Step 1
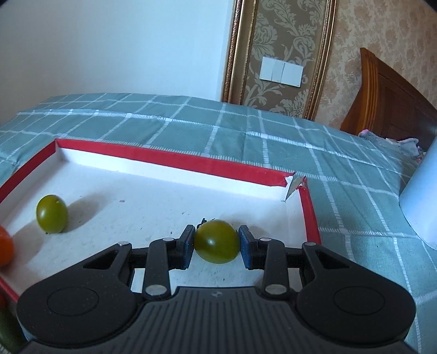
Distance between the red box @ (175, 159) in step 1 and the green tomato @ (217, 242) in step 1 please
roughly 119 millimeters
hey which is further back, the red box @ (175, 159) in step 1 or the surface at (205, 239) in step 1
The red box @ (175, 159) in step 1 is deeper.
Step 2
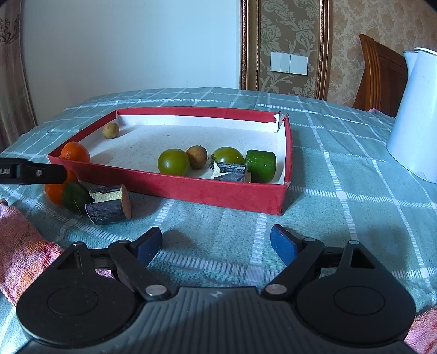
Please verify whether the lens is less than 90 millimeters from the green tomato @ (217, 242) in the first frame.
no
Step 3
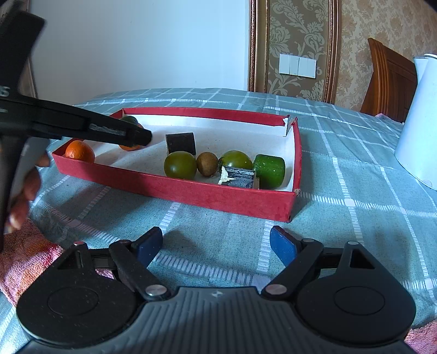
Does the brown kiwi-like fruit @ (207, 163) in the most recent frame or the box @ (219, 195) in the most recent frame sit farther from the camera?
The brown kiwi-like fruit, I'd say.
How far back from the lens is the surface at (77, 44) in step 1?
Maybe 533 millimeters.
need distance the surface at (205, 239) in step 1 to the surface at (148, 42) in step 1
It comes to 777 millimeters.
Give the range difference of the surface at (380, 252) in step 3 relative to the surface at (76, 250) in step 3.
62 millimeters.
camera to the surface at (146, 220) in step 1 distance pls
That's 178 millimeters.
